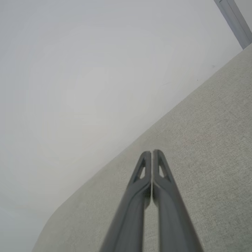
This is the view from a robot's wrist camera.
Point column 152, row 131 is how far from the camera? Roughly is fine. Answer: Depth: 17 inches.
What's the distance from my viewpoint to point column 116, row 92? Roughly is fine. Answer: Close to 22 inches.
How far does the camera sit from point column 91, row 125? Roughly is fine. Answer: Point column 91, row 125 sits about 24 inches away.
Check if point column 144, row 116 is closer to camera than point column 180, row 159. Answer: Nope.
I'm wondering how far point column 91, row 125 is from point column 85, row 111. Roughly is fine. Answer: The distance is about 2 inches.
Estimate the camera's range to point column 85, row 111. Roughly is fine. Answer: Roughly 23 inches.
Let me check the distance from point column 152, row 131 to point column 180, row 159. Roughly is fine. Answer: Approximately 6 inches.
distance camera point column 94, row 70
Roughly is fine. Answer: Its depth is about 21 inches.
